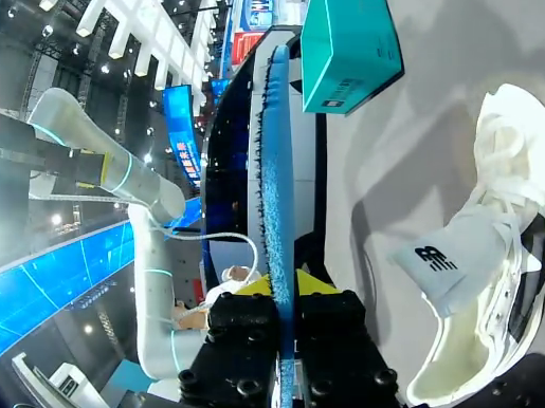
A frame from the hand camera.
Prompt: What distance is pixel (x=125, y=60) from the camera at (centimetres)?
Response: Roughly 394.2cm.

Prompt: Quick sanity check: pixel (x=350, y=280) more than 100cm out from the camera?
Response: Nope.

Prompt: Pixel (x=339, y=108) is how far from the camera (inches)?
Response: Roughly 23.5in.

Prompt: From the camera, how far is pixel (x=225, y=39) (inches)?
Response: Roughly 228.9in.

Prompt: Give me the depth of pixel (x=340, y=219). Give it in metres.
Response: Roughly 0.768m.

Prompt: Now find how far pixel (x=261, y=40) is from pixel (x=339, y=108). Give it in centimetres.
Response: Roughly 256.4cm.

